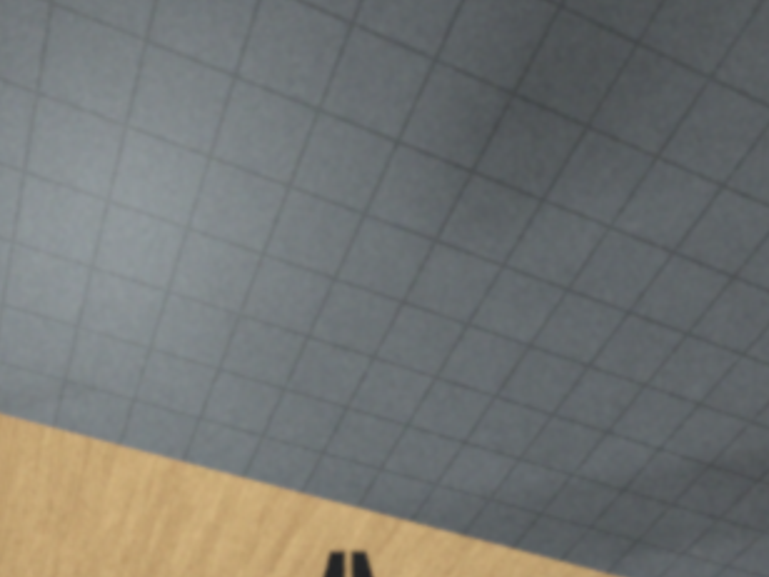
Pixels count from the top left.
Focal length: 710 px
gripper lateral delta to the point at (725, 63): 10 cm right
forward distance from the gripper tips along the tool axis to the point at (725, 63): 9 cm
